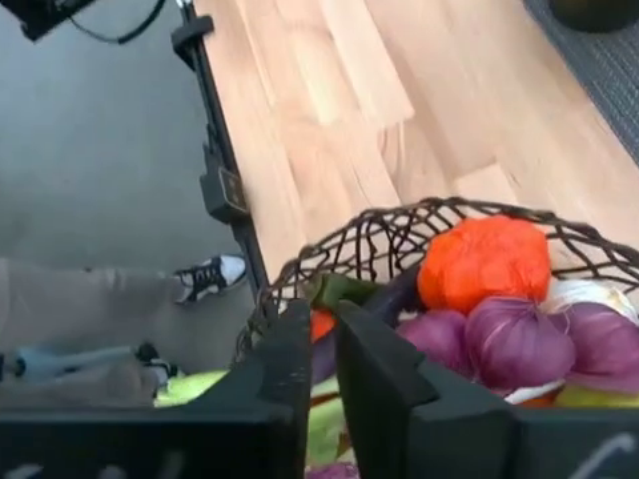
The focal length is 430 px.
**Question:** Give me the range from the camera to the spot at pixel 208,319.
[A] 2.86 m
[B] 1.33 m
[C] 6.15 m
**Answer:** B

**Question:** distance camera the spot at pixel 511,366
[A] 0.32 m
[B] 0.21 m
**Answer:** B

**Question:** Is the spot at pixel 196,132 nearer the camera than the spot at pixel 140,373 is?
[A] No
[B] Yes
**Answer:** A

